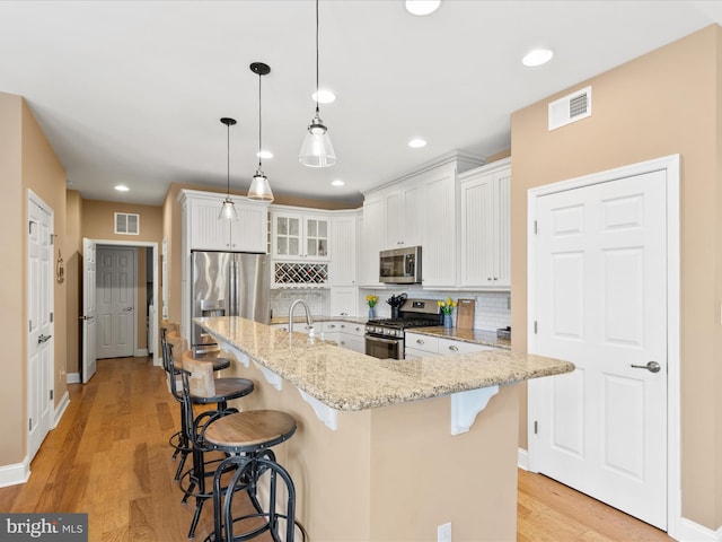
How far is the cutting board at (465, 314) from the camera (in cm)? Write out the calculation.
Opposite edges: (466, 298), (464, 329)
Physical size ≈ 34.3 cm
Size in pixels = √((466 − 464)² + (329 − 298)²) = 31 px
Focal length ≈ 400 px
Distance from the camera = focal length × physical size / size in pixels = 400 × 34.3 / 31 = 442.6 cm
